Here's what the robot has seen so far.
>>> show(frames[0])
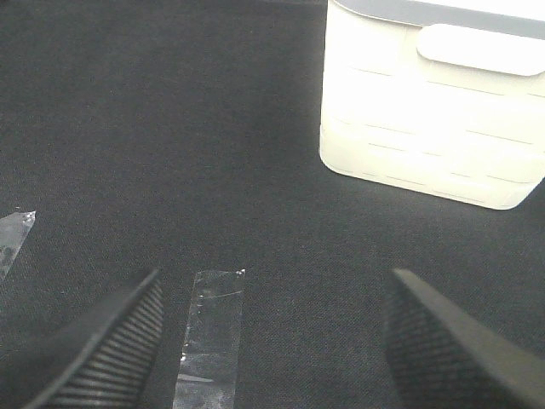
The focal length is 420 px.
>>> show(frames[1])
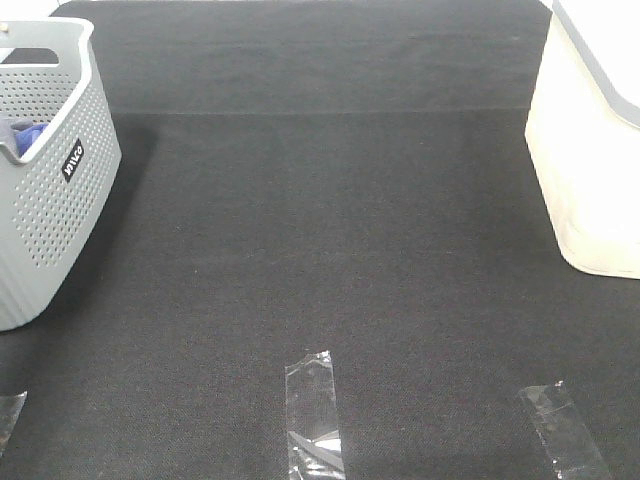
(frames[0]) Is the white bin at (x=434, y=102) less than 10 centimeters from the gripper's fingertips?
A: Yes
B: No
B

